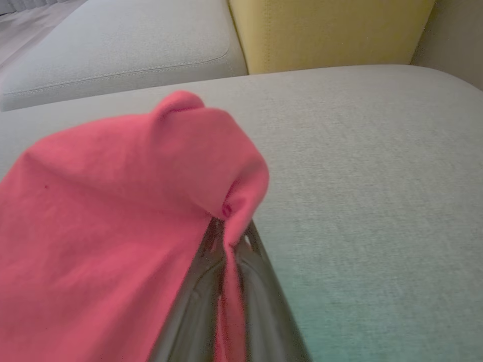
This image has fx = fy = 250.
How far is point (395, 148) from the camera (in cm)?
22.5
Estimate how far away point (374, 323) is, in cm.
14.0
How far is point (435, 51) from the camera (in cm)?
41.6
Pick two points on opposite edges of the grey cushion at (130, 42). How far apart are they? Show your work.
Actual size: about 50.3 cm
Endpoints: (22, 59), (233, 27)
Apparent size = sqrt((233 - 22)^2 + (59 - 27)^2) = 213 px
